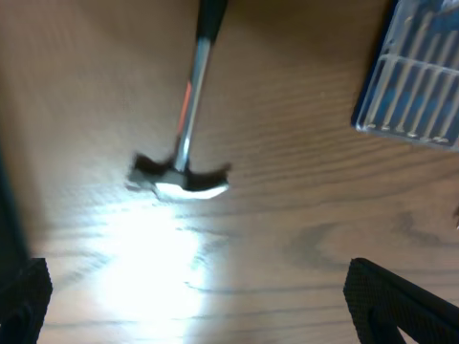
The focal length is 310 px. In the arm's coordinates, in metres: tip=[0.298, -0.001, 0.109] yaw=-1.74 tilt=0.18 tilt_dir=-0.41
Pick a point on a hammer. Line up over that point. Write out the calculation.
Hammer: at (166, 178)
Spot straight below the gripper: (188, 175)
Error right in the image ≈ -0.014 m
Error up in the image ≈ -0.001 m
Image right, in the arm's axes = (cos(yaw), sin(yaw)) = (cos(-1.74), sin(-1.74)) = (-0.168, -0.986)
Image up, in the arm's axes = (-sin(yaw), cos(yaw)) = (0.986, -0.168)
Move = error right * image right + error up * image up = -0.014 * (-0.168, -0.986) + (-0.001) * (0.986, -0.168) = (0.001, 0.014) m
Goal = tip + move = (0.298, -0.001) + (0.001, 0.014) = (0.299, 0.013) m
Length of the move = sqrt(0.001^2 + 0.014^2) = 0.014 m
Lined up before the move (within 0.02 m)? 0.014 < 0.02, so yes
